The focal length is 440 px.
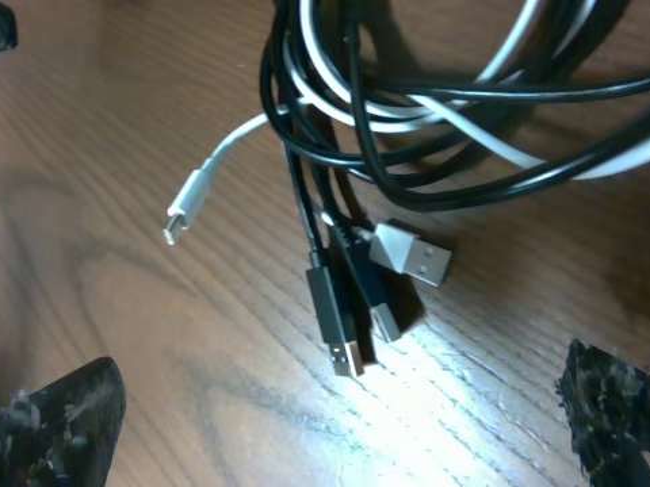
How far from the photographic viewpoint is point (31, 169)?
0.276 m

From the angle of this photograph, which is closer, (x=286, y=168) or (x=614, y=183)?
(x=614, y=183)

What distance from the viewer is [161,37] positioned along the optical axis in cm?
21.2

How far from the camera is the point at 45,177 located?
0.878 feet

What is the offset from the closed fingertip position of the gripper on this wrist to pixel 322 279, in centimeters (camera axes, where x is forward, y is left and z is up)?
(5.7, 0.2, 2.2)

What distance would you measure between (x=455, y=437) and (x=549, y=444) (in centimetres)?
2.7

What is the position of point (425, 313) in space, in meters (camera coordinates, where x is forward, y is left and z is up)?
(0.144, -0.033, -0.023)

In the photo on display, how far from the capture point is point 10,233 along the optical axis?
0.956 feet

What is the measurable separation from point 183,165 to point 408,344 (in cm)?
13.0

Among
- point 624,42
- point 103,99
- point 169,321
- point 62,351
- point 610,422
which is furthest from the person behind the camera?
point 62,351

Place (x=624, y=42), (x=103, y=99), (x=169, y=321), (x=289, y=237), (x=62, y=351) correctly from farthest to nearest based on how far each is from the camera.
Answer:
1. (x=62, y=351)
2. (x=103, y=99)
3. (x=169, y=321)
4. (x=289, y=237)
5. (x=624, y=42)

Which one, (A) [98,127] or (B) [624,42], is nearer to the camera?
(B) [624,42]

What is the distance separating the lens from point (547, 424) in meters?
0.125

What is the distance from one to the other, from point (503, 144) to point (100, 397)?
116mm

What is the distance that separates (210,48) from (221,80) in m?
0.017

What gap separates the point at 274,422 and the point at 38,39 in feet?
0.889

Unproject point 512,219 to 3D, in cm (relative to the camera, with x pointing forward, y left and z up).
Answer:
(13.0, -5.6, 0.7)

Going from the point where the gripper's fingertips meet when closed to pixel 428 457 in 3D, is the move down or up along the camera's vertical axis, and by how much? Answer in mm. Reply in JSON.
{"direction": "down", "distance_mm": 36}

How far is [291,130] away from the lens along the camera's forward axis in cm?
15.2

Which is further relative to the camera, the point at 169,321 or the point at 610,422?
the point at 169,321

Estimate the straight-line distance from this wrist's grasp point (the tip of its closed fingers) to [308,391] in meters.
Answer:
0.078

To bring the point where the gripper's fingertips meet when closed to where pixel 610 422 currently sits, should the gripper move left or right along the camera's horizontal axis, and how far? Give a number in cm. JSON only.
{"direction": "right", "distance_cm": 5.1}

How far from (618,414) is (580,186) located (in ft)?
0.220

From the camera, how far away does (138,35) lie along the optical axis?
0.725 ft

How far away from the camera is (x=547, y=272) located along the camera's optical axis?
12.5 centimetres

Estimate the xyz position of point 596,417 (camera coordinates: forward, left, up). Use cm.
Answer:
(8.2, -5.2, -3.3)

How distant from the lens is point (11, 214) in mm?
290
